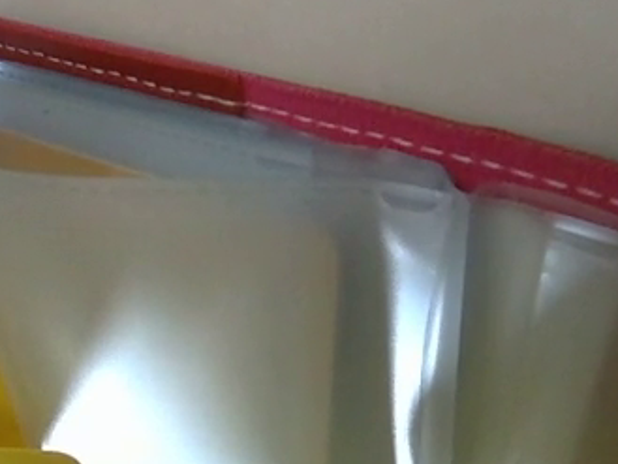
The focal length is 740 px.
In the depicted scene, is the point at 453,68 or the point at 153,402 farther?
the point at 153,402

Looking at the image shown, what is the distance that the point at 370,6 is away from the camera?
2.74 inches

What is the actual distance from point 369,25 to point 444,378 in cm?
3.5

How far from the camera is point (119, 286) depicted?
0.090 m

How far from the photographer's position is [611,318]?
6.2 centimetres

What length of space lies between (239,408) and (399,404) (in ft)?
0.073

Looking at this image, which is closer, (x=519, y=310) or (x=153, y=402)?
(x=519, y=310)

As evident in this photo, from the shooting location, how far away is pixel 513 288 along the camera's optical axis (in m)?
0.066

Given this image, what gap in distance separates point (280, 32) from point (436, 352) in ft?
0.117

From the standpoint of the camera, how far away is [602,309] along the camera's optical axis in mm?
62

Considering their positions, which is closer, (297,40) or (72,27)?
(297,40)

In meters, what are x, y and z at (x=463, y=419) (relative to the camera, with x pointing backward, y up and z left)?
(-0.074, -0.019, -0.016)

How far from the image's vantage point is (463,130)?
66 millimetres

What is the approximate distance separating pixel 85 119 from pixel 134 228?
0.054 feet

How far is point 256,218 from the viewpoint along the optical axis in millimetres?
78

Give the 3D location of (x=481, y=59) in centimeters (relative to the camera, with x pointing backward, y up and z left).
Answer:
(-6.4, 1.4, -1.5)

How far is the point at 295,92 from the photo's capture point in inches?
3.02

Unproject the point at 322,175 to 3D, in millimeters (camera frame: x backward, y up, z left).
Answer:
(-75, 5, -1)

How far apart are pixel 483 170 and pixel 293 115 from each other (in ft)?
0.070

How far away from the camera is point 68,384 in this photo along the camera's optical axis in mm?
99
